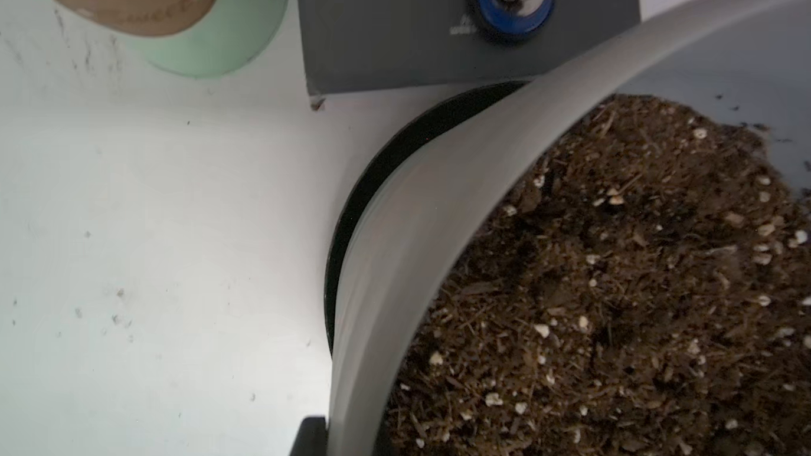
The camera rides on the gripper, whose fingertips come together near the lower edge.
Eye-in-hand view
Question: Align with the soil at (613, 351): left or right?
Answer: Going by the photo, right.

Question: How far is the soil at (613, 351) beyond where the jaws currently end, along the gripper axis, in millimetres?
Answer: About 37 millimetres along the axis.

